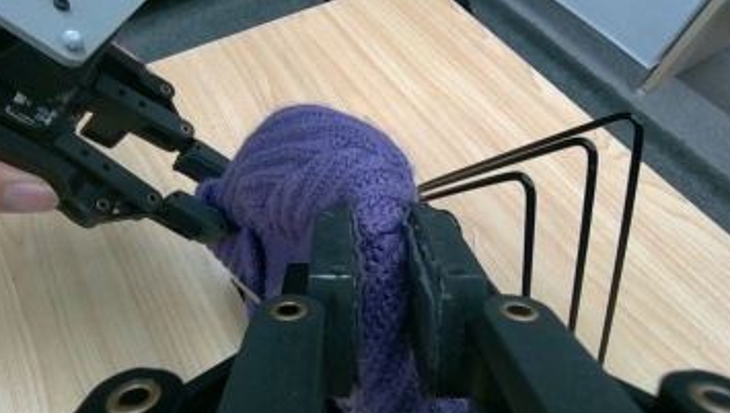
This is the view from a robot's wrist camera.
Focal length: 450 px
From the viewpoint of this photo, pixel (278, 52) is 17.1 in away.
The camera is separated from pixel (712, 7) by 43.1 in.
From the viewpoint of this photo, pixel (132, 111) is 8.1 in away.
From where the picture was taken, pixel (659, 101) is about 51.0 in away.
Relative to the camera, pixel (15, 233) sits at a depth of 12.3 in.
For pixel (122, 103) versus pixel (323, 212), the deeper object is pixel (122, 103).
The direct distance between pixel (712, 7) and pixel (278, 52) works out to 45.6 in.
